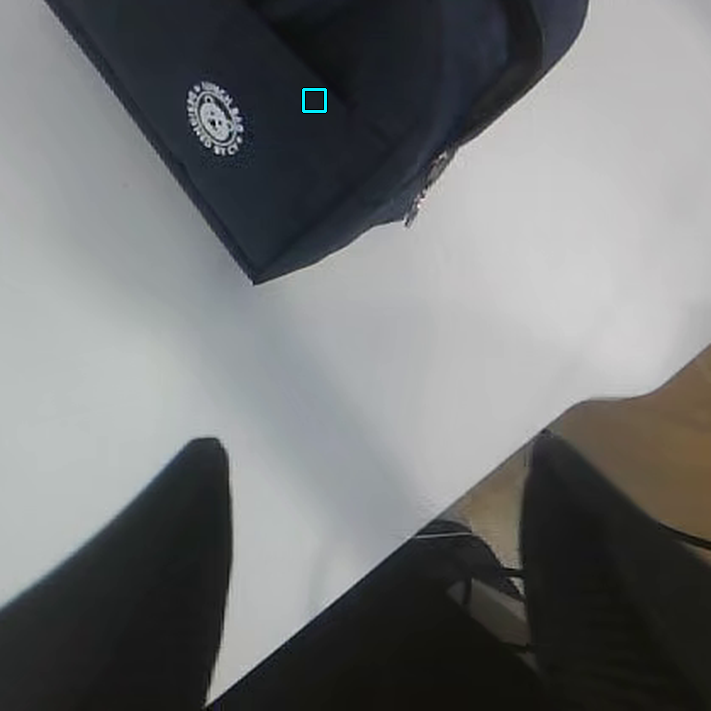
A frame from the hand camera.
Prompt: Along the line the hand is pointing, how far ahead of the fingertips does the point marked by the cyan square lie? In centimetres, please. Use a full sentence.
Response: The forward distance from the fingertips along the tool axis to the point marked by the cyan square is 27.1cm.

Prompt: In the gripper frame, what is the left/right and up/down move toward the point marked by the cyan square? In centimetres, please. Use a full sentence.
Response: Pointing the fingers straight at the point marked by the cyan square calls for a shift of 2.6cm to the left and 1.6cm up.

